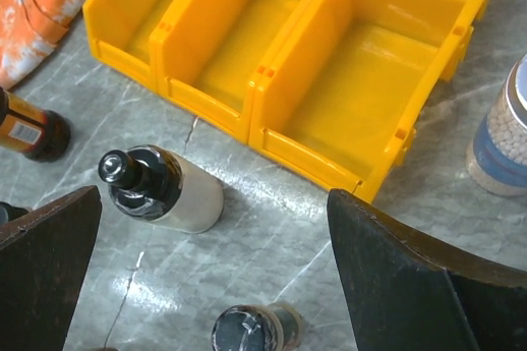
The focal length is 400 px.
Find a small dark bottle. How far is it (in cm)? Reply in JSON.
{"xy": [158, 187], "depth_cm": 30.3}
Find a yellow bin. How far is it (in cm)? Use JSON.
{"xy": [343, 93], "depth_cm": 38.5}
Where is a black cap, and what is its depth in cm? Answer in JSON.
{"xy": [243, 338], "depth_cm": 25.2}
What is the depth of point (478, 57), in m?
0.352
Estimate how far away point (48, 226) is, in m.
0.108
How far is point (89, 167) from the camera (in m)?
0.475
